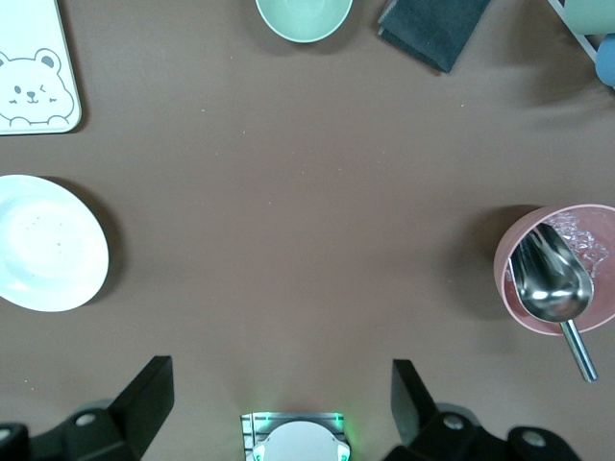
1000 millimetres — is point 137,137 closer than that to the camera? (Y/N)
Y

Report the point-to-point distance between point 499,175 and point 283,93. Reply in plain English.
~343 millimetres

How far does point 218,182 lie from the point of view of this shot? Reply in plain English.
It's 569 millimetres away.

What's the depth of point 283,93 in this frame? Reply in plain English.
527 millimetres.

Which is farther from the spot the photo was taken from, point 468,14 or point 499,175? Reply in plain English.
Point 499,175 is further.

